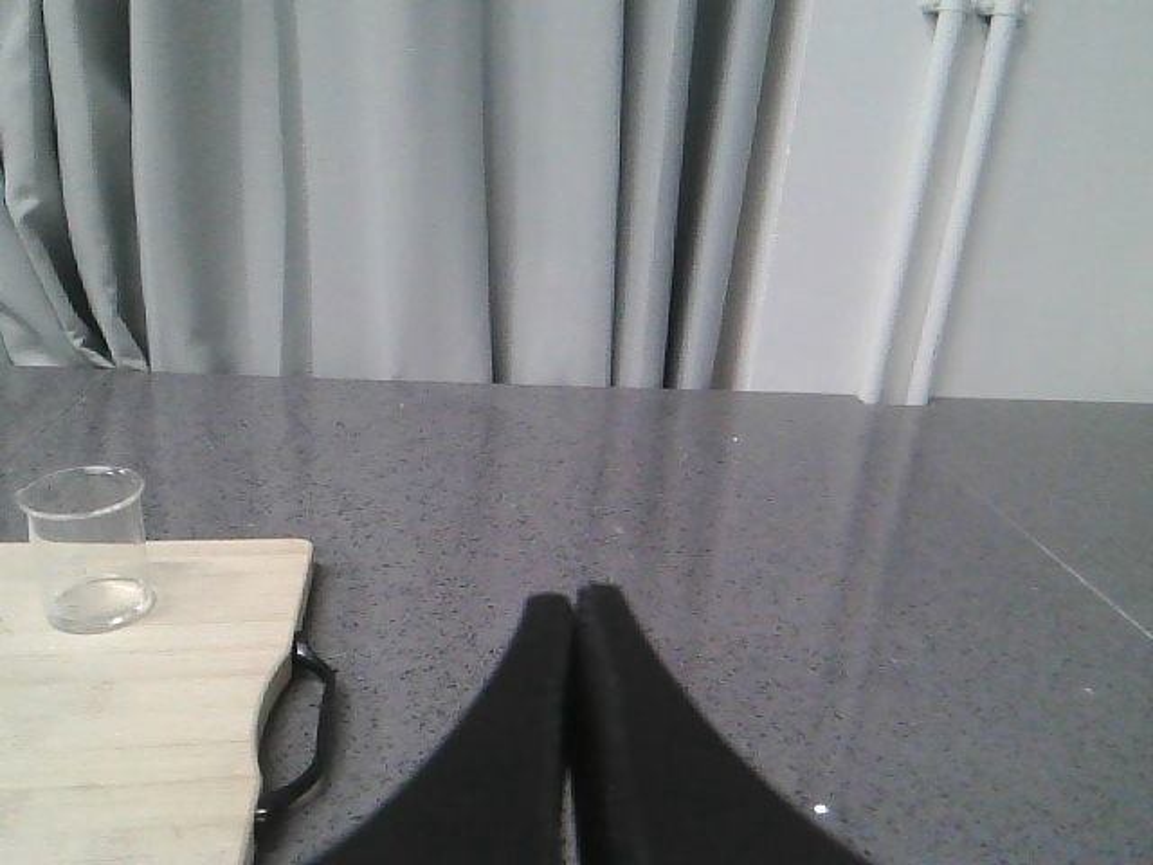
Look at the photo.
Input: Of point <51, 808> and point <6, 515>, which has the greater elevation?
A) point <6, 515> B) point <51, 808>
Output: B
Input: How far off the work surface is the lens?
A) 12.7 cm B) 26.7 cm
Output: B
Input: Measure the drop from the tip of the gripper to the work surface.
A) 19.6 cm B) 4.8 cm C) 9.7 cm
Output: A
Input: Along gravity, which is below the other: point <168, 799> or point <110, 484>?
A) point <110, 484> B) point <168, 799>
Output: B
